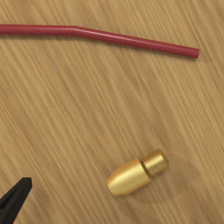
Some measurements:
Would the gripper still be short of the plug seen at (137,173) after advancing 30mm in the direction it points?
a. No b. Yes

a

